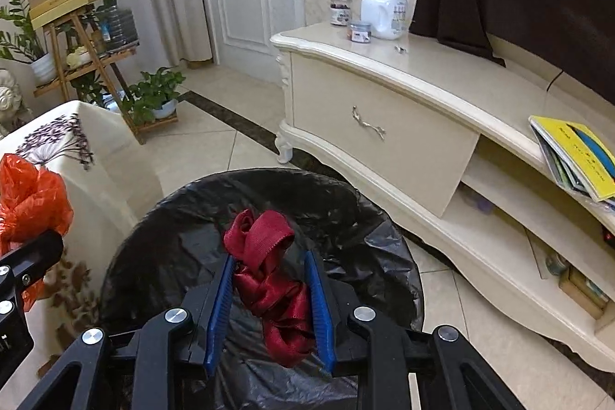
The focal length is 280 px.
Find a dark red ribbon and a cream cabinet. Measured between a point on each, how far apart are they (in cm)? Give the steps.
Dark red ribbon: at (270, 274), depth ≈ 10.6 cm
Cream cabinet: at (403, 112), depth ≈ 60.0 cm
Difference in the image plane ≈ 38.8 cm
Depth difference = 60.0 - 10.6 = 49.4 cm
Distance = sqrt(difference in the image plane^2 + depth difference^2) = sqrt(38.8^2 + 49.4^2) = 62.8 cm
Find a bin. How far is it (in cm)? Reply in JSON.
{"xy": [376, 246], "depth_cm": 23.4}
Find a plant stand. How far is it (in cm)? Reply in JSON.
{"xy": [81, 34], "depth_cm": 88.0}
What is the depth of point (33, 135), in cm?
27.9
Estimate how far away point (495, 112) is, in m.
0.42
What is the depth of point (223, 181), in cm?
29.6
